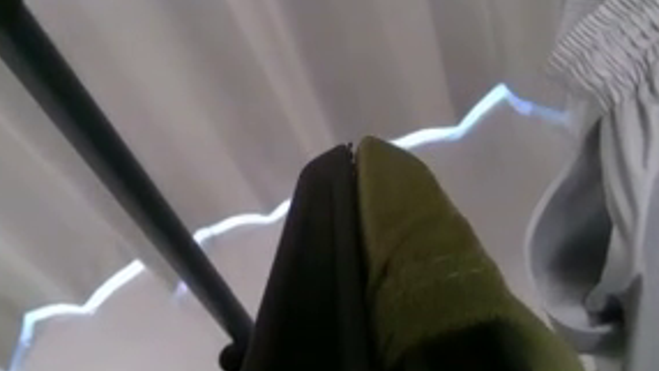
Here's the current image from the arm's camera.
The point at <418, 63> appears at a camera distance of 1.4 meters.
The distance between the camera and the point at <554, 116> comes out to 1.5 meters.
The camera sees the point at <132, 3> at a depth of 1.1 meters.
